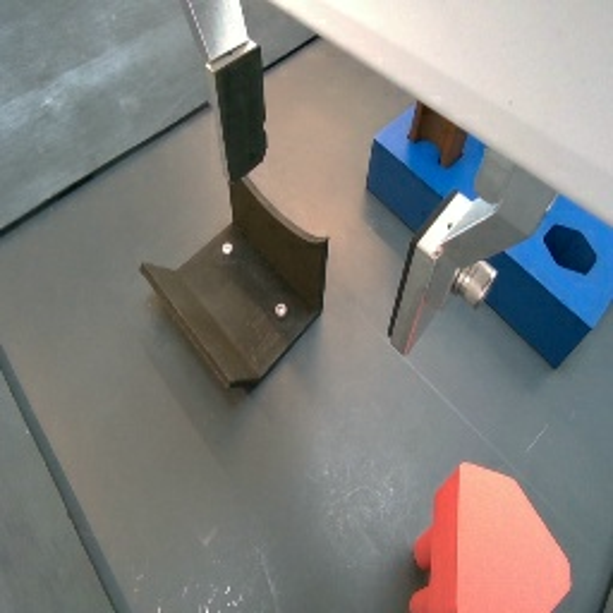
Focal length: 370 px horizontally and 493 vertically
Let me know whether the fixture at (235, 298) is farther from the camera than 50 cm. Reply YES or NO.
NO
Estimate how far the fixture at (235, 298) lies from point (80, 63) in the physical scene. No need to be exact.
27 cm
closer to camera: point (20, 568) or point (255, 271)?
point (20, 568)
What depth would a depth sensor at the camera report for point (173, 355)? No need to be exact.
32 cm
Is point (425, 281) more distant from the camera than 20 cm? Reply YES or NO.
NO
